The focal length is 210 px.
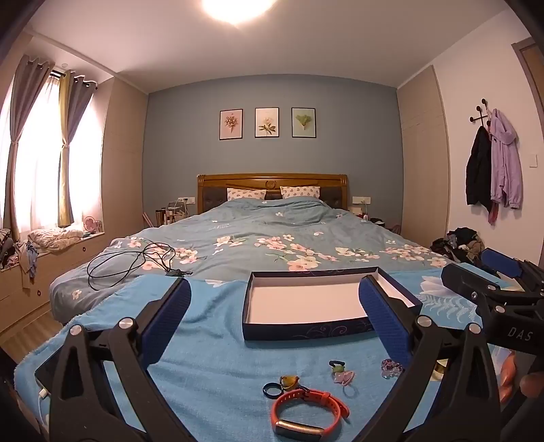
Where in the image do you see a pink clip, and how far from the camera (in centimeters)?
(343, 377), 18.2 centimeters

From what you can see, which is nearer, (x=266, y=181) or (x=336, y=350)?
(x=336, y=350)

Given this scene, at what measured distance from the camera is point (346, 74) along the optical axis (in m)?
2.125

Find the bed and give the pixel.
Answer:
(272, 231)

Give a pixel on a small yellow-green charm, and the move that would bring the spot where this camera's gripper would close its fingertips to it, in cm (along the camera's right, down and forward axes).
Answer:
(289, 381), offset (1.7, 14.4, 4.8)

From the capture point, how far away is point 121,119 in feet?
6.144

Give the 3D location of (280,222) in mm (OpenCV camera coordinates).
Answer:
(46, 22, 1543)

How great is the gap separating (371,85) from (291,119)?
1.295 m

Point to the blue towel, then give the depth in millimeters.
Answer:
(211, 340), 255 millimeters

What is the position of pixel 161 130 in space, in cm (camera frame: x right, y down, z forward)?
(-156.9, -123.2, 241.4)

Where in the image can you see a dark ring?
(271, 389)

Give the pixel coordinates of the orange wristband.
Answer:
(306,411)

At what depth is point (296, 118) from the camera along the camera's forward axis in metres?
2.349

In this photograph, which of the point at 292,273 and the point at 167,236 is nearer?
the point at 292,273

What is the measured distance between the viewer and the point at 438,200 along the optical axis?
5.550 ft

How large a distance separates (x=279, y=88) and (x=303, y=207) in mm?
1586

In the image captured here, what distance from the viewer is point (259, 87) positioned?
230.2 cm

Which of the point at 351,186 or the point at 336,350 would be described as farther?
the point at 351,186

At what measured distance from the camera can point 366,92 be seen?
88.59 inches

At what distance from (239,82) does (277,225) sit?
211.2 centimetres

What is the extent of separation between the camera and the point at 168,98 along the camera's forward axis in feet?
7.681

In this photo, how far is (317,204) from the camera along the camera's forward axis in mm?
2097

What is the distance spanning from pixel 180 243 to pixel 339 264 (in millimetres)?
818
